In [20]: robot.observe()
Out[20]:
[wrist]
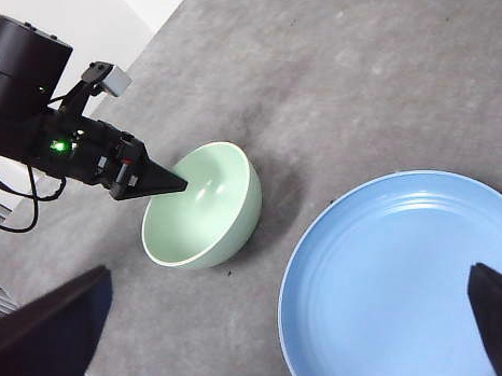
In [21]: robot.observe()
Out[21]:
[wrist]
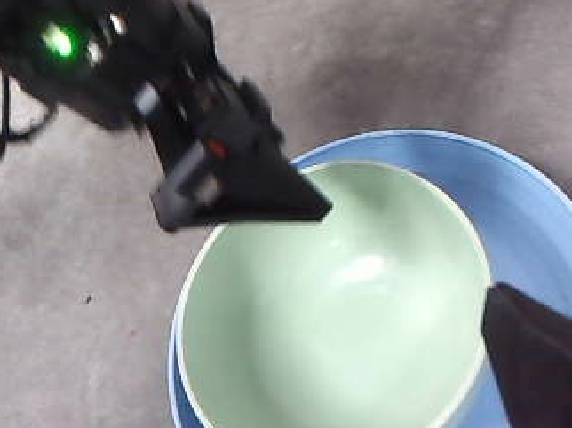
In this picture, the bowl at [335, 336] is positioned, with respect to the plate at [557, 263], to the left.
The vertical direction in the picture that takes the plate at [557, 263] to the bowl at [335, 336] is down.
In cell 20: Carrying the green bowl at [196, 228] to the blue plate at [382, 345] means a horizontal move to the right in the frame.
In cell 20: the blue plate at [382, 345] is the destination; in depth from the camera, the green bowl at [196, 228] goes closer
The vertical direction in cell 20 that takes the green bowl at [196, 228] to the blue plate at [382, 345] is down.
